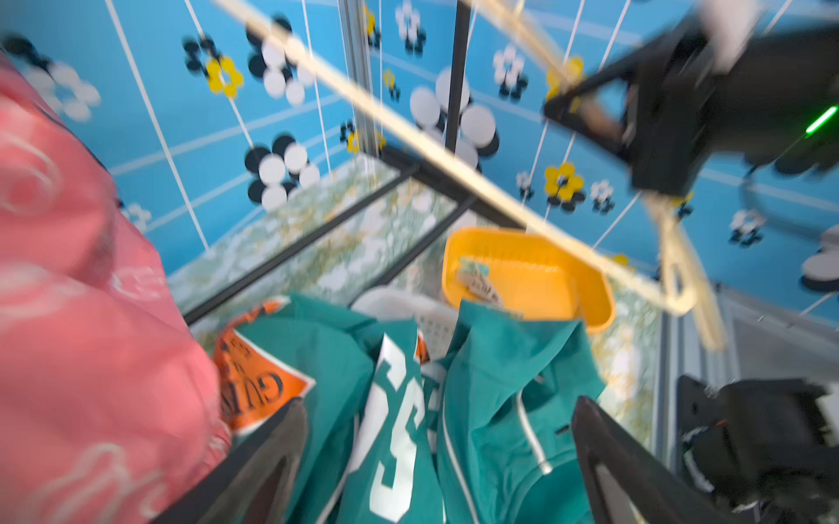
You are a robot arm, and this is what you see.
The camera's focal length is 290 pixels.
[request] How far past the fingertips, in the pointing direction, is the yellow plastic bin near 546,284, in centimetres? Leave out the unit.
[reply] 35.6
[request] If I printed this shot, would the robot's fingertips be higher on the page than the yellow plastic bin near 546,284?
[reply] no
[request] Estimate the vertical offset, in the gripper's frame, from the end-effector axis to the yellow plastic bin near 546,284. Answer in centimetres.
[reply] down: 19.2
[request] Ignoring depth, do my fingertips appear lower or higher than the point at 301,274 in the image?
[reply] lower
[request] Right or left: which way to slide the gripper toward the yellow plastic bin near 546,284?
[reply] right
